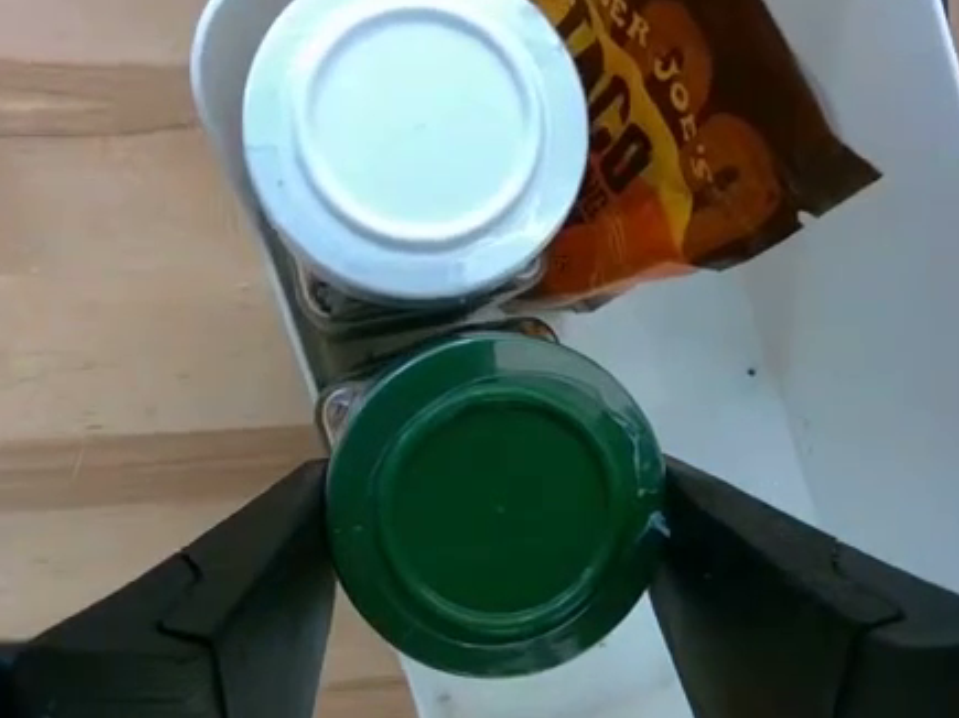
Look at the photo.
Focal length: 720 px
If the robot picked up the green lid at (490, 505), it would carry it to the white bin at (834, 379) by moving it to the right in the frame.
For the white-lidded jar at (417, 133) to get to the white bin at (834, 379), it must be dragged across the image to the right.
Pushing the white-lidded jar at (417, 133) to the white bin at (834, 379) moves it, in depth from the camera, farther
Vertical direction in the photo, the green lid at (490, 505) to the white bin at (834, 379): up.
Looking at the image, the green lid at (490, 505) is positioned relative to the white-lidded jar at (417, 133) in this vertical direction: down.
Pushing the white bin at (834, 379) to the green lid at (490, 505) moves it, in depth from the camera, closer
